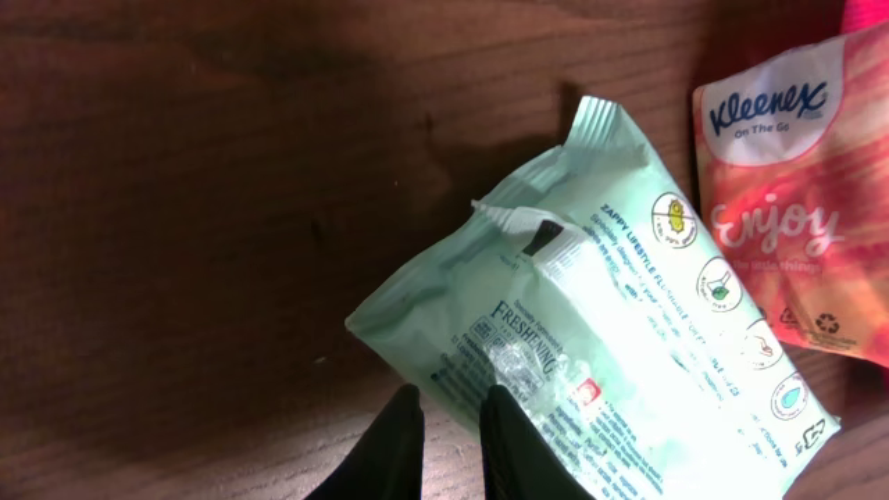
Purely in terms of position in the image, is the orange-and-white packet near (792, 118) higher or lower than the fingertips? Higher.
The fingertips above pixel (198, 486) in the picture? Yes.
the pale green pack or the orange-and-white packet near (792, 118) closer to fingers The pale green pack.
